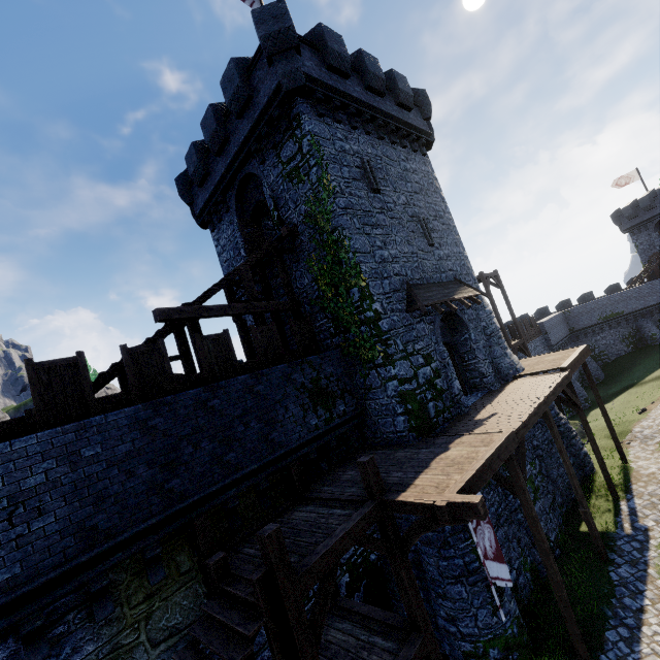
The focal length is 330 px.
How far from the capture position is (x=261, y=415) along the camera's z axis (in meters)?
9.86

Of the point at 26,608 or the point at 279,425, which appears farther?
the point at 279,425

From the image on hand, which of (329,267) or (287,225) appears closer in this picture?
(329,267)

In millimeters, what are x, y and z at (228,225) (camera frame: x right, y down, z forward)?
(-5579, -5749, 18125)

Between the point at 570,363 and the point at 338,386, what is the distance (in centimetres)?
1115

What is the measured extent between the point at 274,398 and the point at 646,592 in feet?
41.2

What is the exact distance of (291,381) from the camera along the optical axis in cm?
1102

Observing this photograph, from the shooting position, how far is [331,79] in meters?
13.9

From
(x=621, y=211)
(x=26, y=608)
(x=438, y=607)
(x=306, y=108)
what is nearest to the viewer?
(x=26, y=608)

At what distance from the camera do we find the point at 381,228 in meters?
13.8

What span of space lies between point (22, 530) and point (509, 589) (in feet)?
40.0

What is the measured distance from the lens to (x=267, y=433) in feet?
32.2

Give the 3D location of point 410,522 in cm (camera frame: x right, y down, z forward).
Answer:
(271, 644, 1105)

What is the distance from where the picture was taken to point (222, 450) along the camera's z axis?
8734 millimetres

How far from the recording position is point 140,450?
747cm

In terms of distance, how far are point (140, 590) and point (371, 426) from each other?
829cm

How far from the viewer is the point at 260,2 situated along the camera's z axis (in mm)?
15195

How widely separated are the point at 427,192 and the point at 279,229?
8.60 metres

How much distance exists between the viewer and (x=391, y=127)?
54.1ft

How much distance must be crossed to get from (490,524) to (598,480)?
1196cm

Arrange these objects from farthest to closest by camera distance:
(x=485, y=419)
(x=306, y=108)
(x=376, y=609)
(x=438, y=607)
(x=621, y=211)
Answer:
(x=621, y=211), (x=306, y=108), (x=485, y=419), (x=438, y=607), (x=376, y=609)

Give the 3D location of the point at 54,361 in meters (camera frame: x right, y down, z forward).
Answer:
(-6.39, 0.73, 7.64)

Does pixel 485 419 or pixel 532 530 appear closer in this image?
pixel 532 530
